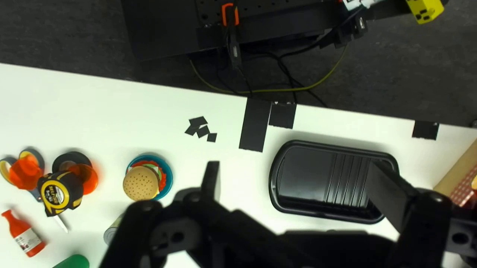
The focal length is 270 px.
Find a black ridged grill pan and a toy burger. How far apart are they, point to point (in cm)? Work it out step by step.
Black ridged grill pan: pixel (320, 175), depth: about 56.1 cm
Toy burger: pixel (142, 183), depth: about 51.1 cm
Gap in the image plane: about 34.8 cm
Depth gap = 56.1 - 51.1 = 5.0 cm
Straight-line distance = sqrt(gap in the image plane^2 + depth gap^2) = sqrt(34.8^2 + 5.0^2) = 35.2 cm
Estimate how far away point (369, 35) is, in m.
1.389
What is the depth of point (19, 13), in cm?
129.9
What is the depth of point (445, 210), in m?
0.105
